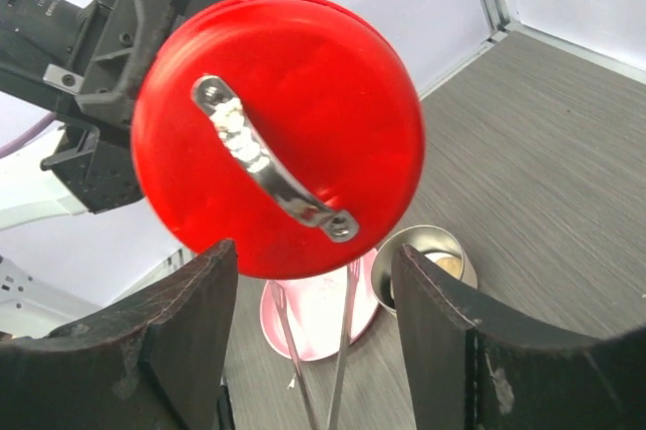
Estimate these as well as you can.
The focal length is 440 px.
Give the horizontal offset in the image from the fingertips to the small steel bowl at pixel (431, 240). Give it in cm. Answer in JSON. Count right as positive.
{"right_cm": 14.3}
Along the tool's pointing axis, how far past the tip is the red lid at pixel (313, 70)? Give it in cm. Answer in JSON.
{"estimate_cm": 3.7}
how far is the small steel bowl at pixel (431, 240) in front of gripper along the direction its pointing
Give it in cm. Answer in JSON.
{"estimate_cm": 23.2}
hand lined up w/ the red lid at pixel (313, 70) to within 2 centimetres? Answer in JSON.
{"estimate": false}
